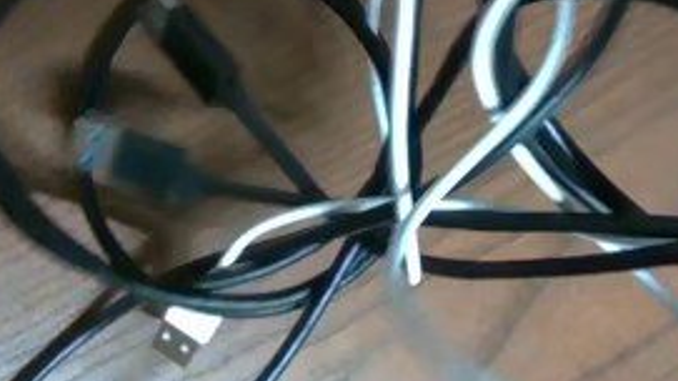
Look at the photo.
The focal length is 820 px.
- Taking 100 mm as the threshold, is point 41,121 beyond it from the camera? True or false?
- True
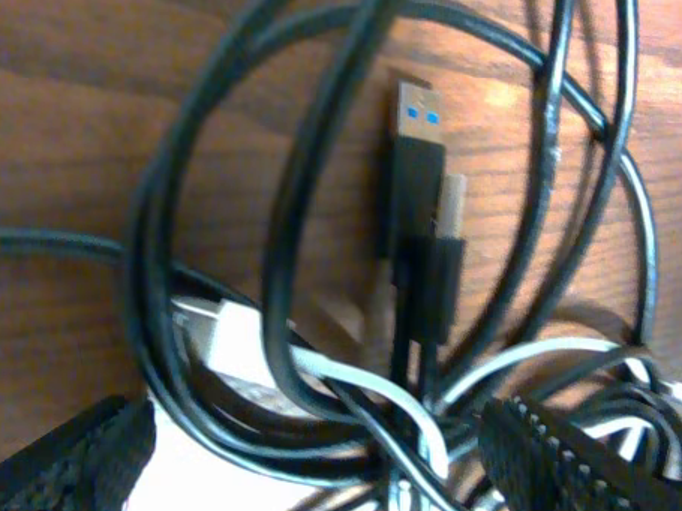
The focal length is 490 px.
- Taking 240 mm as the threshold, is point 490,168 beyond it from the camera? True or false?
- False
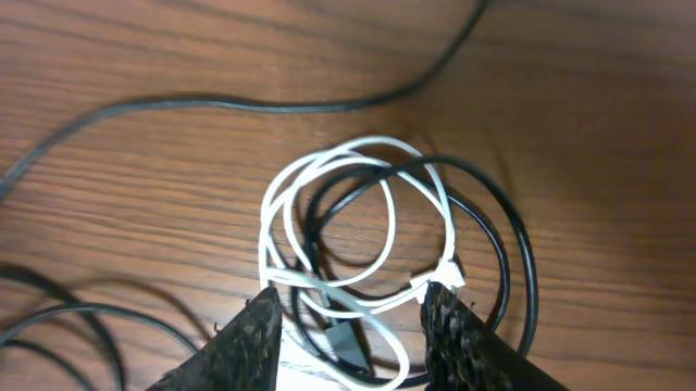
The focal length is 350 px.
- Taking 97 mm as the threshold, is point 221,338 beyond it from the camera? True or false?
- False
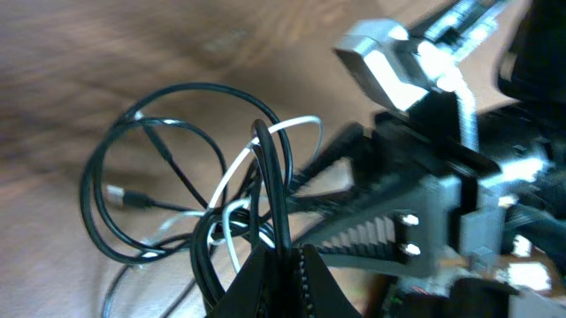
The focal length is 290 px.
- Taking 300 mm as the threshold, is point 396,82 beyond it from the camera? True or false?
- False
